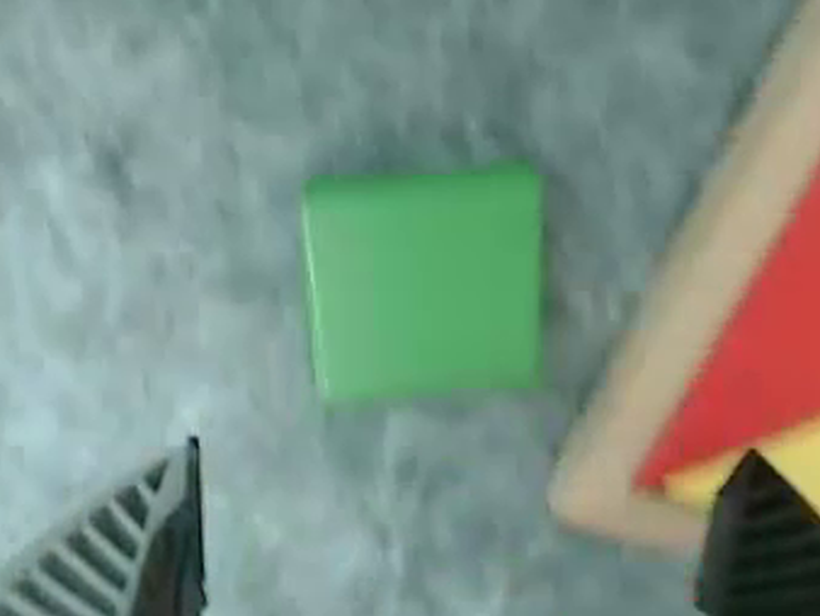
1. Seen from the wrist camera, is moving the green square toward the wooden tray at pixel (x=767, y=137) a move to the right or to the left?
right
2. Would you say the green square is narrower than 0.8 in? (Y/N)
N
3. Judging by the image, which way, down or up, should the green square go to reach the wooden tray at pixel (x=767, y=137)?
up
